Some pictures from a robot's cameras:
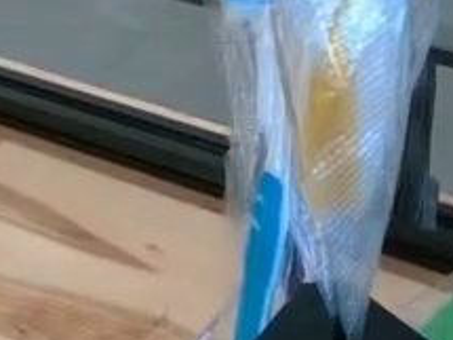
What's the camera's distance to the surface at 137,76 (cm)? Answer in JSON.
{"answer_cm": 178}
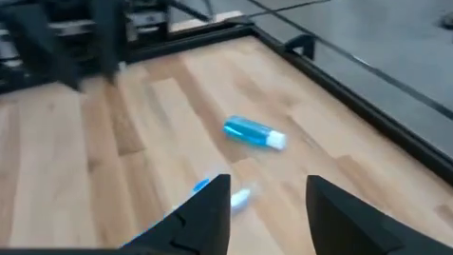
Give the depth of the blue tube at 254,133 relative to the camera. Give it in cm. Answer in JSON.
{"answer_cm": 44}
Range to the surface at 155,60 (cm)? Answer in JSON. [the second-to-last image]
{"answer_cm": 184}
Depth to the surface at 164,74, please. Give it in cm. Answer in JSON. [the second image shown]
{"answer_cm": 63}
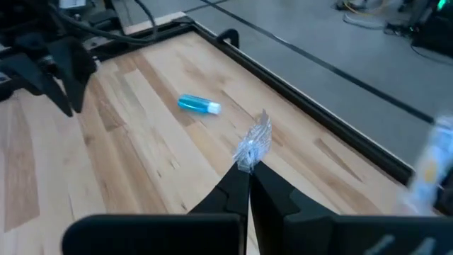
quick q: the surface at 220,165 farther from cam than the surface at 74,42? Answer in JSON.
{"answer": true}
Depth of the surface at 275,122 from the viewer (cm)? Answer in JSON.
{"answer_cm": 46}
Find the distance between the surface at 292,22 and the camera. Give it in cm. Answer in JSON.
{"answer_cm": 281}
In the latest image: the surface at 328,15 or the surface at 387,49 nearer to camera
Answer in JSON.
{"answer": "surface at 387,49"}
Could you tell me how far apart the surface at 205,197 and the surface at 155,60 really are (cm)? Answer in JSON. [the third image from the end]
{"answer_cm": 157}
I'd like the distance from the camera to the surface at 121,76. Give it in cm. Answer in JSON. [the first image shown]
{"answer_cm": 179}
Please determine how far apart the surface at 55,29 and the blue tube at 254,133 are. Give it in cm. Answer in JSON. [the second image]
{"answer_cm": 27}
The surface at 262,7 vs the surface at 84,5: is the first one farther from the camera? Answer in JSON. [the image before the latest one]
{"answer": true}
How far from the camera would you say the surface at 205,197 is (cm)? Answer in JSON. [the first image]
{"answer_cm": 30}
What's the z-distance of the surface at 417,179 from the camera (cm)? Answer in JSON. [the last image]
{"answer_cm": 21}
